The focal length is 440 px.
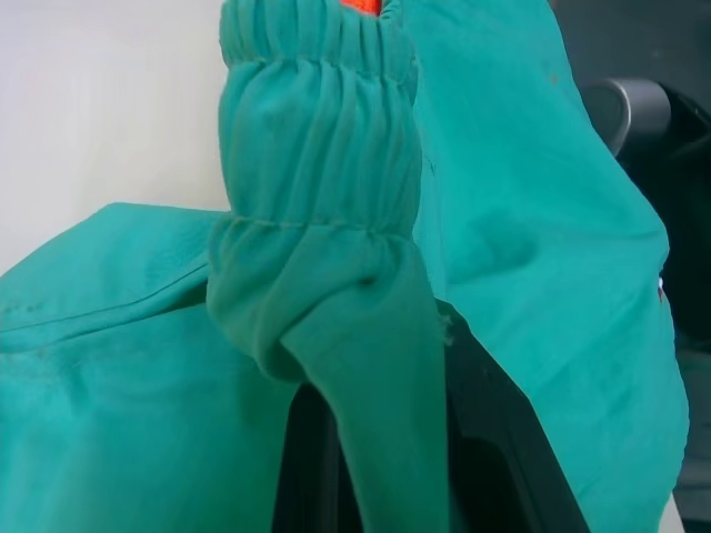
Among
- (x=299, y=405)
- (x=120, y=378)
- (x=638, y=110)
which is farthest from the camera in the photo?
(x=638, y=110)

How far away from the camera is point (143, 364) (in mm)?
123

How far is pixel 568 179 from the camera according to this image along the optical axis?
144 mm

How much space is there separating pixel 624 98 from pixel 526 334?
0.297 metres

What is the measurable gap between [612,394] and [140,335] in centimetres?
13.9

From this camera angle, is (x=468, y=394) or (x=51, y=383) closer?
(x=468, y=394)

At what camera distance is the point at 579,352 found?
12.7 centimetres

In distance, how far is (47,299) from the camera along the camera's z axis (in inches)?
5.29

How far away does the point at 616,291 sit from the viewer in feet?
0.437

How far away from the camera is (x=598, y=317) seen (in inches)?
5.11

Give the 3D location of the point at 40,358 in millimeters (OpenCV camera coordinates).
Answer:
(-93, 27, 128)

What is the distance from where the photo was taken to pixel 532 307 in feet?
0.401

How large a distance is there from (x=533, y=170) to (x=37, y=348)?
0.163m

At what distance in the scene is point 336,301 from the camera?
62mm

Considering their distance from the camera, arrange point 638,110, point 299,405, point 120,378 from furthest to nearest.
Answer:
point 638,110 → point 120,378 → point 299,405

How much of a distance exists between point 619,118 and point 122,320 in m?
0.363

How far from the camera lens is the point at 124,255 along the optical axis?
13.7 centimetres

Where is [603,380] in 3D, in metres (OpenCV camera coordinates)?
(0.073, 0.033, 0.128)

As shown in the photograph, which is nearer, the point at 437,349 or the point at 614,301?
the point at 437,349

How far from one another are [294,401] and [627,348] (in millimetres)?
114

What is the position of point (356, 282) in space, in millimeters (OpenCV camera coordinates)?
(0, 2, 65)
